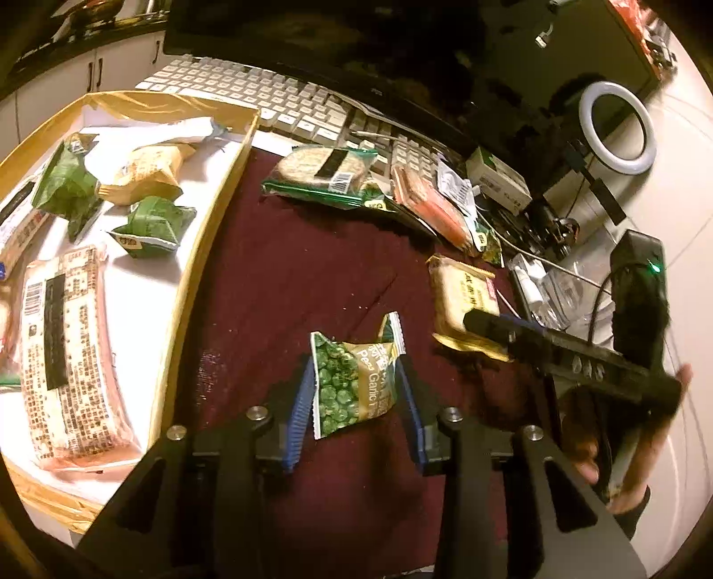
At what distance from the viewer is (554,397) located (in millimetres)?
217

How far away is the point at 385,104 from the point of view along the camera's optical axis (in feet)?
1.060

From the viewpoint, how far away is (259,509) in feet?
0.144

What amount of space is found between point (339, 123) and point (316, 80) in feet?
0.342

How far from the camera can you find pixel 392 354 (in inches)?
5.28

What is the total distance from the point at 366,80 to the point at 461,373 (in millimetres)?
373

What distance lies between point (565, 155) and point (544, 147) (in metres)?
0.043

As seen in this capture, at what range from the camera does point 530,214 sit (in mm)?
363

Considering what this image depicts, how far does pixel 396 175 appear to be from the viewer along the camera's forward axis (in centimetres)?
24.8

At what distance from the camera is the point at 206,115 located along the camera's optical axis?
0.644 ft

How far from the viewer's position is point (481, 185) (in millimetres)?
344

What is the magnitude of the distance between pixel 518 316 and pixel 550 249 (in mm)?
149

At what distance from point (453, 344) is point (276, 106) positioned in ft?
0.982

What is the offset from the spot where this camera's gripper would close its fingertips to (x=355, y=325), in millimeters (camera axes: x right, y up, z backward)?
(2, 15, -40)

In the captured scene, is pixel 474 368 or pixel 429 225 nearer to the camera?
pixel 474 368

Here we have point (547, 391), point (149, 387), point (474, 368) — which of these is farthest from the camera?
point (547, 391)

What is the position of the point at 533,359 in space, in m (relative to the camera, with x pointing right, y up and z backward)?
(0.098, -0.035, -0.124)

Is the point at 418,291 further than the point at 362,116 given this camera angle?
No

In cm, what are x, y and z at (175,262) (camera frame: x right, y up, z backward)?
(-10.4, 1.9, -13.6)

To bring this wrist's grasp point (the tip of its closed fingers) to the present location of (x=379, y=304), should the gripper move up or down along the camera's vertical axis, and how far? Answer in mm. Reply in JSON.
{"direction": "up", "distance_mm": 28}

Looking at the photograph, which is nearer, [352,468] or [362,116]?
[352,468]

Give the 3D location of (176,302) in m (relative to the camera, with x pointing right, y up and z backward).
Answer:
(-0.066, -0.003, -0.087)

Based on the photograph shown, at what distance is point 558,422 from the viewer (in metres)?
0.200

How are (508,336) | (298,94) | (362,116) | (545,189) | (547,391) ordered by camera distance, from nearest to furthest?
(508,336) < (547,391) < (298,94) < (362,116) < (545,189)

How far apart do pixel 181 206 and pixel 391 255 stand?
166mm

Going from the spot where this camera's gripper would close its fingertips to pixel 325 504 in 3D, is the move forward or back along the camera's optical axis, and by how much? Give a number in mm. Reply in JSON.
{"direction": "back", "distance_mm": 29}

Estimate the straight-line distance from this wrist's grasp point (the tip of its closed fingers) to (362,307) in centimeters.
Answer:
5.8
